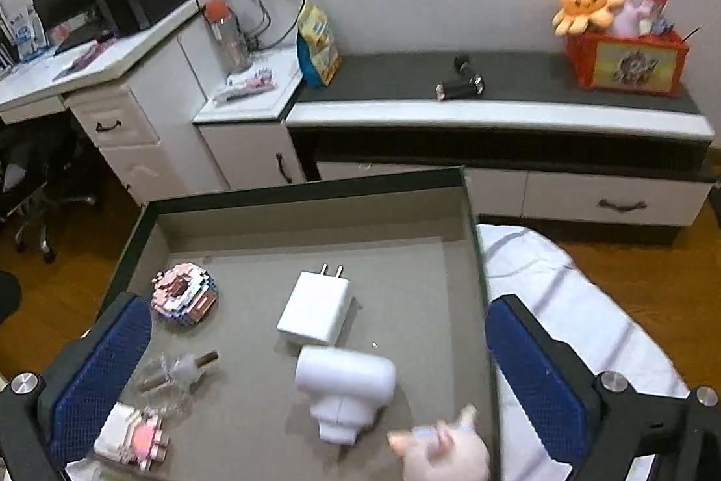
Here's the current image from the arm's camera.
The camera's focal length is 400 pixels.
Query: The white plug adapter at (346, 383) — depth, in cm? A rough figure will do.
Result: 20 cm.
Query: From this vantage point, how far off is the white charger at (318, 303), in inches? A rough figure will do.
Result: 11 in.
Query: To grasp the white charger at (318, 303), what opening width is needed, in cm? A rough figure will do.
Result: 4 cm.
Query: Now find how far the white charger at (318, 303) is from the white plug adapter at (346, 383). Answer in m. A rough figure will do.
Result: 0.08 m.
